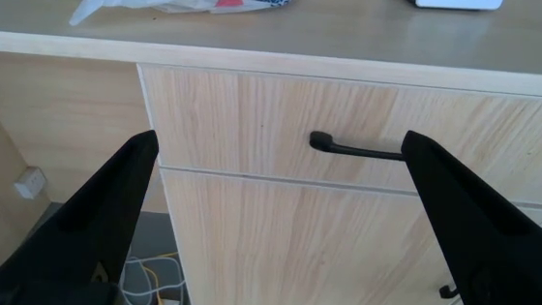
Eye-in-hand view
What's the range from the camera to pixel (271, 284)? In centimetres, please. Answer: 53.7
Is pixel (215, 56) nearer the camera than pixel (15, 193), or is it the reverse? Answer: pixel (215, 56)
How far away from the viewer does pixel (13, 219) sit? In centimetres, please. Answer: 107.6
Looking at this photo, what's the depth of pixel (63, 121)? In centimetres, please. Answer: 96.3
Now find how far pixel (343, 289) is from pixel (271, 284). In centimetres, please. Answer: 11.7
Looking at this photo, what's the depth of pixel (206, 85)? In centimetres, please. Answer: 28.8
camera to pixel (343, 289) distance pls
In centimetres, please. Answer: 52.9
